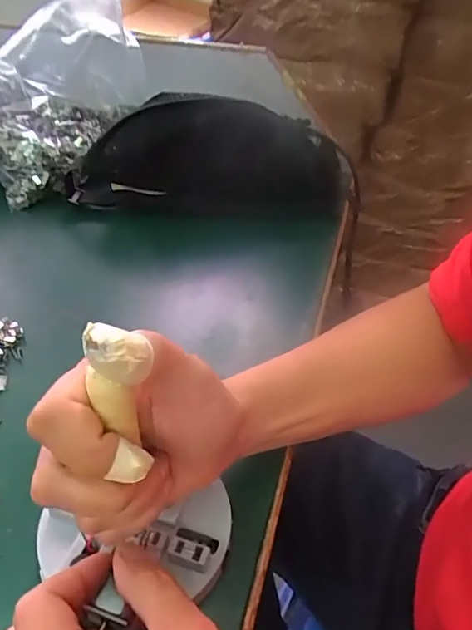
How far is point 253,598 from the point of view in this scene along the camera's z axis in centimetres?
26.0

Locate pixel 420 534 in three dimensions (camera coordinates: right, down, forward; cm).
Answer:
(16.7, 19.8, 44.1)

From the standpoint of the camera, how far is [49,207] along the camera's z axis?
0.530 meters

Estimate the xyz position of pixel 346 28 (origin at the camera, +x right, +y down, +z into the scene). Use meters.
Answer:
(0.250, -0.644, 1.096)

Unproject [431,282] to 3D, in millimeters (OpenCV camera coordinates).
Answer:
(148, -25, 369)

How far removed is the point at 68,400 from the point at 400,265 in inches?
54.62

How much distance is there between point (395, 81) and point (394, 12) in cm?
14.3

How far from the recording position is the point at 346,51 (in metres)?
1.123

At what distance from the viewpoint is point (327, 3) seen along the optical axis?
112.3 cm

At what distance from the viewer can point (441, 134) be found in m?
1.180

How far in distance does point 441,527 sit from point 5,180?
55.2 centimetres

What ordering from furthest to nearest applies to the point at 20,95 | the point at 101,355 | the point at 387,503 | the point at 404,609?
the point at 20,95 → the point at 387,503 → the point at 404,609 → the point at 101,355

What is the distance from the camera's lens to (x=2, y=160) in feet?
1.775

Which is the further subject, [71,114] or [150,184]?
[71,114]

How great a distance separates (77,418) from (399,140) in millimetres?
1235

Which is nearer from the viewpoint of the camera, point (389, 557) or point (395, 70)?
point (389, 557)

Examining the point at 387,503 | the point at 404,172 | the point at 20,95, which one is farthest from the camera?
the point at 404,172

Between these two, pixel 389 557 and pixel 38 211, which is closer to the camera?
pixel 389 557

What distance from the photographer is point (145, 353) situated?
0.188 metres

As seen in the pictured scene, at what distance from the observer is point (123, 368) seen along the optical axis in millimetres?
179

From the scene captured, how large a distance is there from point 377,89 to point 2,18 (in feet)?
2.732

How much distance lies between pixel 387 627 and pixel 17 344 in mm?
375

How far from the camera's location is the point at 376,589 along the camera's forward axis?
0.414 m
